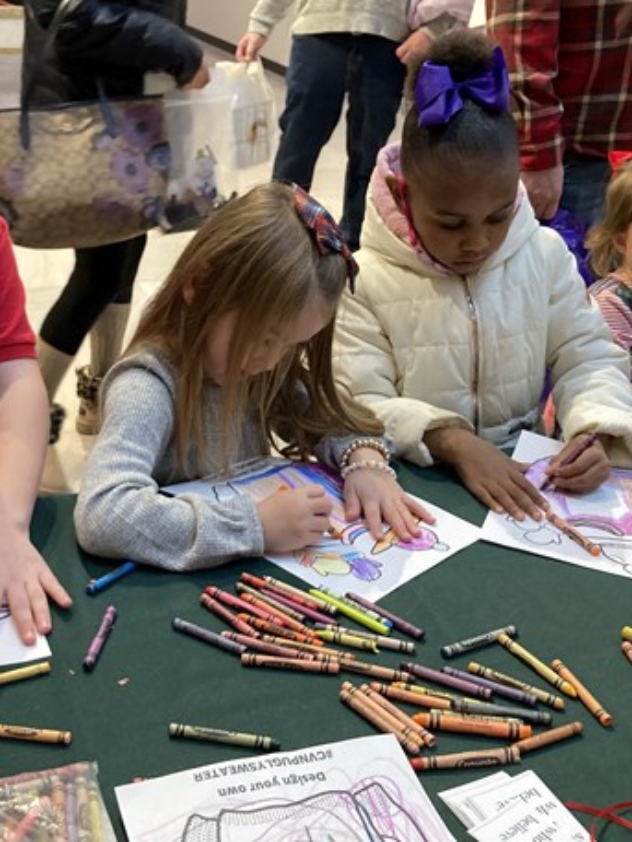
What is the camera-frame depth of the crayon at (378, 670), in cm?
100.5
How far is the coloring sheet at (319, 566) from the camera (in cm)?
123.2
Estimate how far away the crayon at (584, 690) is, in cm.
99.5
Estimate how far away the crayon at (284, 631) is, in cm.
105.3
